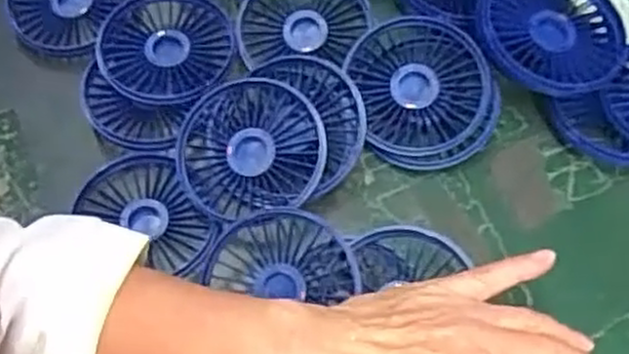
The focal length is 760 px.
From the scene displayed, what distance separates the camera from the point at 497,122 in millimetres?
478

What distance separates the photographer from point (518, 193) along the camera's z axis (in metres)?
0.462

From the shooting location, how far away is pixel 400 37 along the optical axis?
1.584 ft

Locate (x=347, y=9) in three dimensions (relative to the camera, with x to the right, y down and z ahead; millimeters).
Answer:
(22, -113, 514)

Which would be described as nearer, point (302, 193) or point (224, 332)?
point (224, 332)

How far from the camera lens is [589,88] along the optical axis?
44.5 centimetres

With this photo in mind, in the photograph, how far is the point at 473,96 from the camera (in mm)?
471

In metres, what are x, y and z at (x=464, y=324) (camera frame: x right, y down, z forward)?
(0.071, 0.070, 0.365)

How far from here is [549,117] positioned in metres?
0.470

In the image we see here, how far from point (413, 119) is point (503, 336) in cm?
15.7

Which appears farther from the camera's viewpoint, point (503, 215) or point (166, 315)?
point (503, 215)

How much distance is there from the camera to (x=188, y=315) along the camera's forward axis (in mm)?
358

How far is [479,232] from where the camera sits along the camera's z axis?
0.453m

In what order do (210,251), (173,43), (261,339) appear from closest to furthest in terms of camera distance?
(261,339) < (210,251) < (173,43)

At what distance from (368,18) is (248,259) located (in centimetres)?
18.3

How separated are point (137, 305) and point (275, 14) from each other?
0.769 ft

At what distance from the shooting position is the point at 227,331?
353 mm

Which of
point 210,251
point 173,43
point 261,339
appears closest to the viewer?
point 261,339

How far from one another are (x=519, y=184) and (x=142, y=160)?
0.230 meters

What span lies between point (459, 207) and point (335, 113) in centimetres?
9.3

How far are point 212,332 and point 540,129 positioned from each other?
0.250 meters

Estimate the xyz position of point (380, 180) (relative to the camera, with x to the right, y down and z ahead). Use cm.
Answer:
(4.1, 0.2, 47.0)

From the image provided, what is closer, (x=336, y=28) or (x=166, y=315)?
(x=166, y=315)
